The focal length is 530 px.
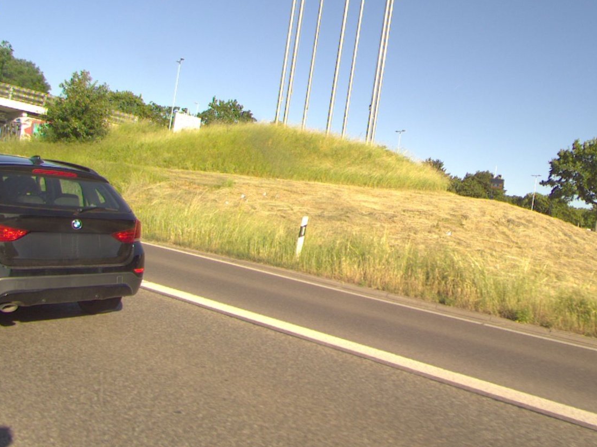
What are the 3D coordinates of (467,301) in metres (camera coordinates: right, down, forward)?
(3.06, 1.36, 9.33)

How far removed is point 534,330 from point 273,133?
28.5m

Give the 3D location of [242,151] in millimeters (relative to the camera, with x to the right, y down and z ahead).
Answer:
(-3238, -4209, 33058)

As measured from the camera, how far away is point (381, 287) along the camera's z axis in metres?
10.3

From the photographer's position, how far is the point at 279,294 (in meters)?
8.63

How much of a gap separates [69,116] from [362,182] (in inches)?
902

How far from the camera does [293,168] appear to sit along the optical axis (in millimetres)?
30361

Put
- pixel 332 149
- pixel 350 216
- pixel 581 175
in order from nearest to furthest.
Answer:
1. pixel 350 216
2. pixel 332 149
3. pixel 581 175

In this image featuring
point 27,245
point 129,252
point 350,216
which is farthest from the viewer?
point 350,216

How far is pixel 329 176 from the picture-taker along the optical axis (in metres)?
30.7

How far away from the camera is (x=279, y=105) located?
143 feet

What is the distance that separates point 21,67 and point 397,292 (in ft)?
249

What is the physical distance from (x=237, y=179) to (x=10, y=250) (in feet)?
68.5

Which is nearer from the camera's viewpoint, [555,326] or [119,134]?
[555,326]

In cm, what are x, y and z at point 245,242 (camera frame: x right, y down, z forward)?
(-120, 42, 1287)

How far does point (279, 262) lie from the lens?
1177 cm

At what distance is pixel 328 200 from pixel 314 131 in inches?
627

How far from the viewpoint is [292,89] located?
132 ft

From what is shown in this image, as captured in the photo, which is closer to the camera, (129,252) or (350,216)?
(129,252)

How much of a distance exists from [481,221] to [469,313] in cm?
1487

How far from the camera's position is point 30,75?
74.4 meters

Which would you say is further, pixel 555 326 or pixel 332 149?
pixel 332 149

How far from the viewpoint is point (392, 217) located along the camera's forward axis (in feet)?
68.7
